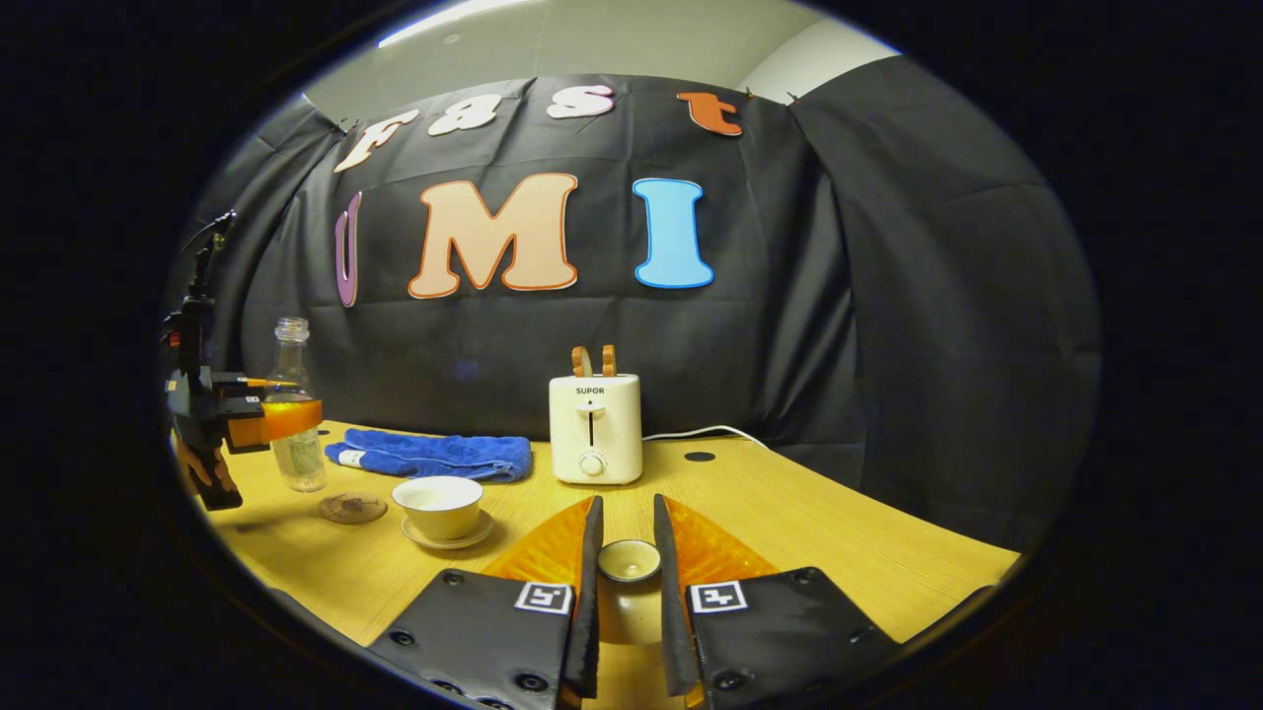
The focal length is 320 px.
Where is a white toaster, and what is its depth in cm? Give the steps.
Position in the image: (594, 402)
Opposite edges: (550, 431), (640, 428)
Span in pixels = √((640 - 550)² + (431 - 428)²) = 90 px
True span ≈ 12.9 cm
Depth = focal length · true span / span in pixels = 320 · 12.9 / 90 = 45.9 cm
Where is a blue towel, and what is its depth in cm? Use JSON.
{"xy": [397, 455], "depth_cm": 40.5}
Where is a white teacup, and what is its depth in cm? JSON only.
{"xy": [436, 499], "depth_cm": 24.1}
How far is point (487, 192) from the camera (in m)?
0.593
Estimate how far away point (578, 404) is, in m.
0.418
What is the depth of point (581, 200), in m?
0.629
